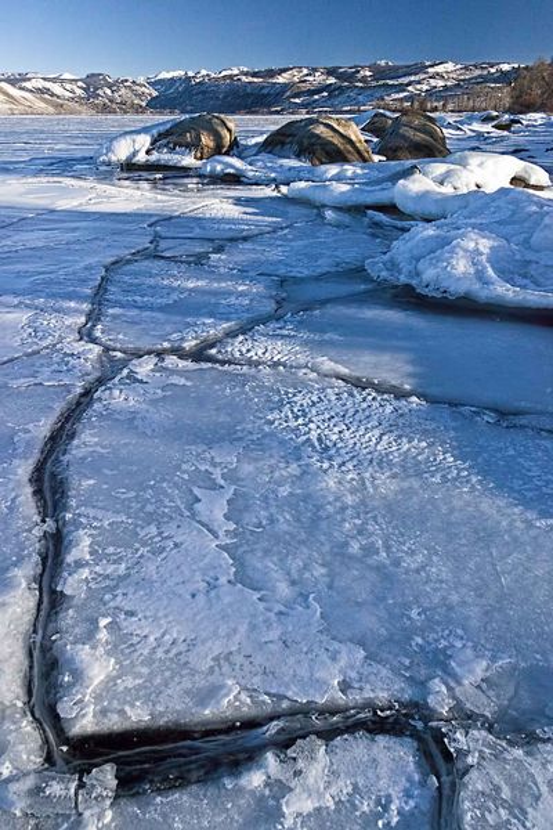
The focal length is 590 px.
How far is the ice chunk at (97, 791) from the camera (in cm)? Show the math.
Opposite edges: (101, 766), (100, 810)
True size ≈ 4.6 cm
Apparent size = √((101 - 100)² + (810 - 766)²) = 44 px
Depth = focal length · true size / apparent size = 590 · 4.6 / 44 = 61.7 cm
